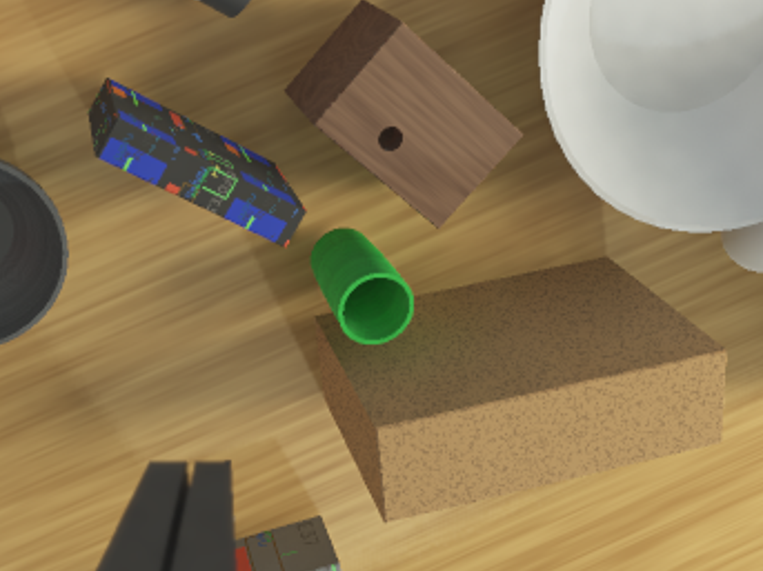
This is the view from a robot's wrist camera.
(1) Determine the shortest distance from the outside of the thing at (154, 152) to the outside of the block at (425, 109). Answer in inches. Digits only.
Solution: 1.1
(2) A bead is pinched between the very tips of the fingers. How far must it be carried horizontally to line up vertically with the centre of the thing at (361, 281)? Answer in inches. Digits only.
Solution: 6.4
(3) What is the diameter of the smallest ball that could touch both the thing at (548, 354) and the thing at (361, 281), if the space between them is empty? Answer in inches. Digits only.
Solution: 0.4
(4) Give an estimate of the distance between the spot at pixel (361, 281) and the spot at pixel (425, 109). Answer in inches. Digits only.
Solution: 2.9
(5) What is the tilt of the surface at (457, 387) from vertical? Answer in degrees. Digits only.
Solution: 0
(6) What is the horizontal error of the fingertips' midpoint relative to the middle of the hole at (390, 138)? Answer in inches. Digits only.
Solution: 4.8
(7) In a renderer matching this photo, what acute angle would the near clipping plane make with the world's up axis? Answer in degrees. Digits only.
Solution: 60
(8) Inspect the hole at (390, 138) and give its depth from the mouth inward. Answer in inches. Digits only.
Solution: 0.5
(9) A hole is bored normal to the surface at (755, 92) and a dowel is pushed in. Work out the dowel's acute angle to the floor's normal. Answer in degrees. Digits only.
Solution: 44
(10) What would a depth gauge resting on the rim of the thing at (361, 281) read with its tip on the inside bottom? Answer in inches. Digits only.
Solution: 2.1
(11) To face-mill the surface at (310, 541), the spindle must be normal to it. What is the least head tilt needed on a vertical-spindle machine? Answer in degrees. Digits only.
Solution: 90
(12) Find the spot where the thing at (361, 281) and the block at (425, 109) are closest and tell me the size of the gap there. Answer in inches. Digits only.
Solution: 1.0
